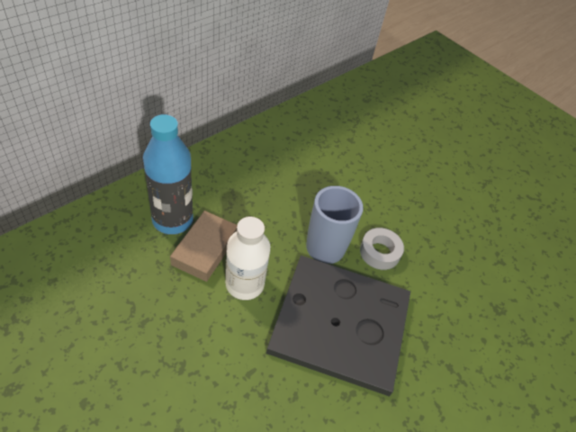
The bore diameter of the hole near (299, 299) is 0.7 inches.
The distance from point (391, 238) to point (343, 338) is 6.7 inches.
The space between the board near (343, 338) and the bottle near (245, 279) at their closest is 1.2 inches.
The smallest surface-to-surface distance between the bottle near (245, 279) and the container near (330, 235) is 2.8 inches.
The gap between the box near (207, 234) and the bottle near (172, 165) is 0.5 inches.
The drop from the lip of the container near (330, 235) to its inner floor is 3.6 inches.
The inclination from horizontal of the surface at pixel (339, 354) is 0°.
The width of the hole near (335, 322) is 0.5 inches.
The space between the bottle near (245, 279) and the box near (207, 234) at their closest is 0.7 inches.
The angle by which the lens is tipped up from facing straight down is 39°.
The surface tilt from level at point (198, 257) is 0°.
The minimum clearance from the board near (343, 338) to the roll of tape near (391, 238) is 1.1 inches.
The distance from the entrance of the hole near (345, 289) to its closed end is 0.2 inches.
